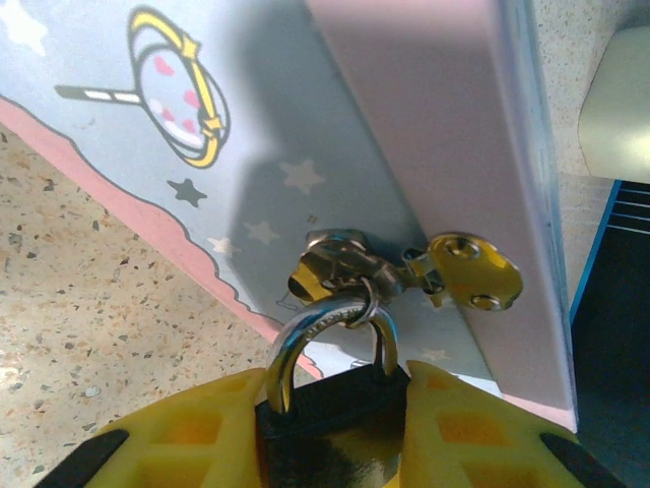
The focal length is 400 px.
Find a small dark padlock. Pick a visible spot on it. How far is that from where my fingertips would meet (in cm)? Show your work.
Where the fingertips would meet: pixel (330, 388), depth ≈ 9.3 cm
Small dark padlock: pixel (330, 432), depth ≈ 7.1 cm
Ahead = object depth − fingertip depth = 7.1 − 9.3 = -2.2 cm
Right of the fingertips ≈ 0.0 cm
Down from the fingertips ≈ 0.0 cm
Total distance = √(ahead² + right² + down²) = √((-2.2)² + 0.0² + 0.0²) = 2.2 cm
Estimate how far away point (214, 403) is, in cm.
7.2
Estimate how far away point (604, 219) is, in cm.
55.9
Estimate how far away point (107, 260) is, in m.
0.13
